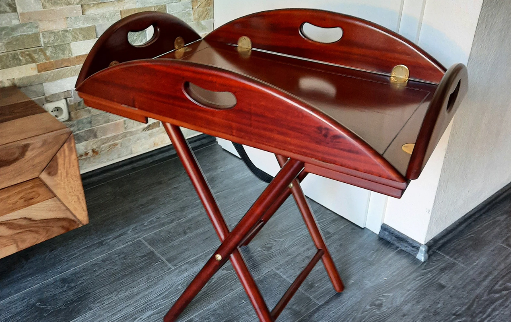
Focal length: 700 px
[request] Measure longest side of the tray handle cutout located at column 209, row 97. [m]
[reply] Approx. 0.11m.
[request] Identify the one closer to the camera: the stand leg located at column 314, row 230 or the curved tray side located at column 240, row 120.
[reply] The curved tray side.
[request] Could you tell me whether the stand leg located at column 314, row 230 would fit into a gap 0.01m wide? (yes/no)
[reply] No.
